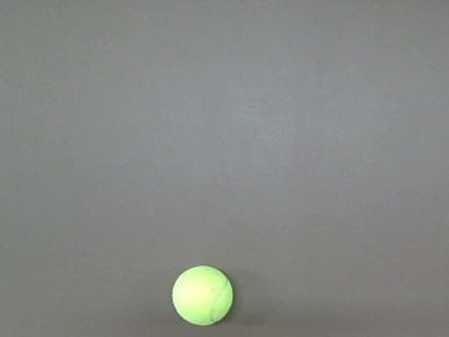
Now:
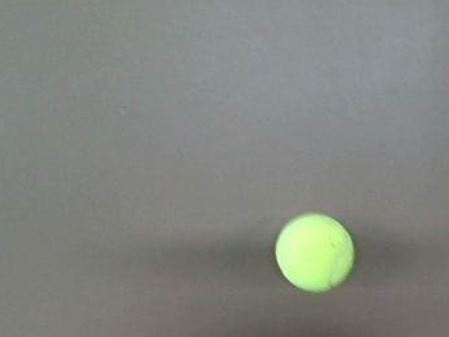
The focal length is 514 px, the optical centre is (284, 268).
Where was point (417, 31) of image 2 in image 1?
[283, 134]
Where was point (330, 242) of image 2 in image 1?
[211, 286]
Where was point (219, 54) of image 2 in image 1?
[135, 144]
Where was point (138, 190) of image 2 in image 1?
[67, 243]
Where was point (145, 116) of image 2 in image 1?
[77, 187]
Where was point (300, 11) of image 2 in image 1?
[196, 116]
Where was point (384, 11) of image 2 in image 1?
[259, 119]
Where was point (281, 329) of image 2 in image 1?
out of view
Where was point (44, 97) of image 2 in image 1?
out of view
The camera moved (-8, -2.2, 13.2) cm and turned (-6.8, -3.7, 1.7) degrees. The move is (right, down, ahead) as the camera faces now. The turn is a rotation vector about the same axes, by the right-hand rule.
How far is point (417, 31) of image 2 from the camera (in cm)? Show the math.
Same point in image 1: (283, 134)
Lens distortion: small
Without the rotation = (283, 134) rotated by (6.8, 3.7, -1.7) degrees = (312, 66)
Disparity in x = 312 − 417 = -105 px
Pixels from centre = 312 − 284 = 28 px
Depth = (focal length × move right − pixels from centre × move ahead) ÷ disparity = (514 × (-8) − 28 × 13.2) ÷ (-105) = (-4112 − 369.6) ÷ (-105) = -4481.6 ÷ (-105) = 42.7 cm
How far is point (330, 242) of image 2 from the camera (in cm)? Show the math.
Same point in image 1: (211, 286)
Lens distortion: small
Without the rotation = (211, 286) rotated by (6.8, 3.7, -1.7) degrees = (244, 227)
Disparity in x = 244 − 330 = -86 px
Pixels from centre = 244 − 284 = -40 px
Depth = (focal length × move right − pixels from centre × move ahead) ÷ disparity = (514 × (-8) − (-40) × 13.2) ÷ (-86) = (-4112 − (-528)) ÷ (-86) = -3584 ÷ (-86) = 41.7 cm
